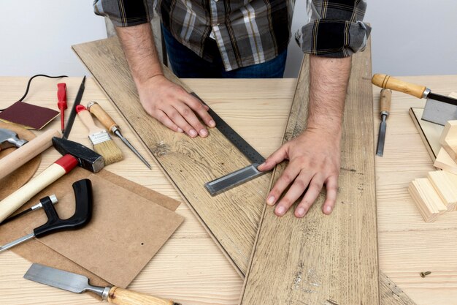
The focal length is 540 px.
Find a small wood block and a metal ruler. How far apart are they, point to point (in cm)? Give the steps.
Small wood block: pixel (426, 199), depth: about 109.1 cm
Metal ruler: pixel (242, 148), depth: about 124.0 cm
Difference in the image plane: about 38.2 cm
Depth difference = 124.0 - 109.1 = 14.9 cm
Total distance = sqrt(difference in the image plane^2 + depth difference^2) = sqrt(38.2^2 + 14.9^2) = 41.0 cm
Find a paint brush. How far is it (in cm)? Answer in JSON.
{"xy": [99, 137], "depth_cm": 124.6}
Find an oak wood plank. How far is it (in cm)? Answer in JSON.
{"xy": [317, 235], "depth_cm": 102.9}
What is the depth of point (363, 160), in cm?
119.2
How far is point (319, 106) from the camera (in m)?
1.25
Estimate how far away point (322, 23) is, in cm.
120.1
